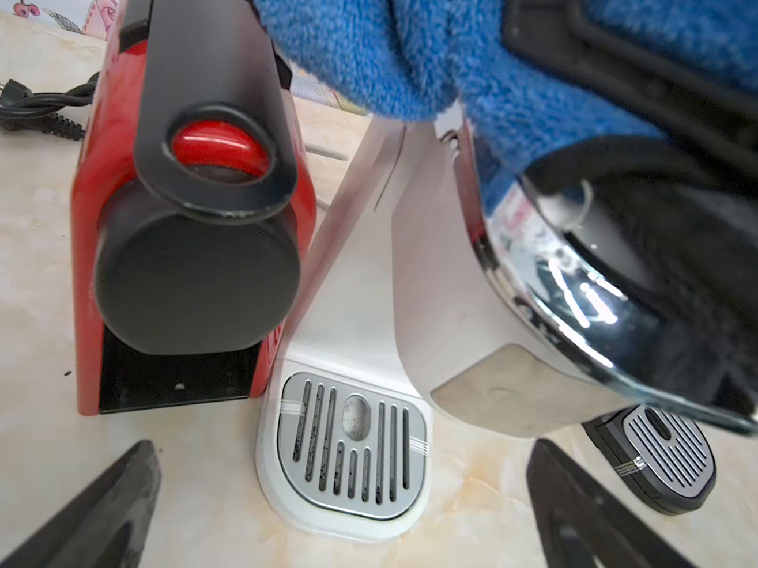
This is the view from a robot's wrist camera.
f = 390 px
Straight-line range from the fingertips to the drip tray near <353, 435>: 17 cm.
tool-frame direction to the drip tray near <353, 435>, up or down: Down.
